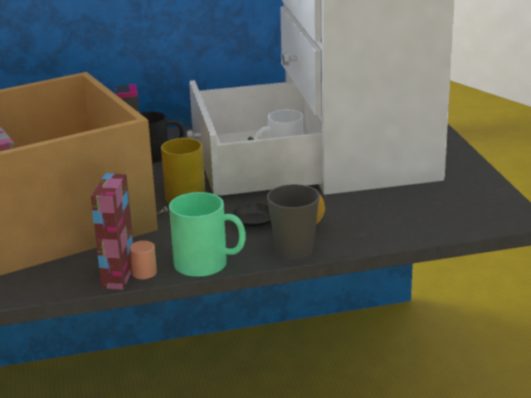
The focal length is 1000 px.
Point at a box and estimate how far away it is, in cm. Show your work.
Position in the image: (113, 230)
Opposite edges: (107, 173), (119, 289)
Apparent size = √((119 − 107)² + (289 − 173)²) = 117 px
True size ≈ 19.4 cm
Depth = focal length × true size ÷ apparent size = 1000 × 19.4 ÷ 117 = 165.8 cm
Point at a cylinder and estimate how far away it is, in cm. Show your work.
Position in the image: (143, 259)
Opposite edges: (141, 240), (145, 278)
Apparent size = √((145 − 141)² + (278 − 240)²) = 38 px
True size ≈ 6.5 cm
Depth = focal length × true size ÷ apparent size = 1000 × 6.5 ÷ 38 = 171.1 cm
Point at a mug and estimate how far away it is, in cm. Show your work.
Position in the image: (182, 167)
Opposite edges: (164, 171), (203, 168)
Apparent size = √((203 − 164)² + (171 − 168)²) = 39 px
True size ≈ 7.6 cm
Depth = focal length × true size ÷ apparent size = 1000 × 7.6 ÷ 39 = 194.9 cm
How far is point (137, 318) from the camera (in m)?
2.540
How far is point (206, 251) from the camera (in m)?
1.686
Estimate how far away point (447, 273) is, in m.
2.840
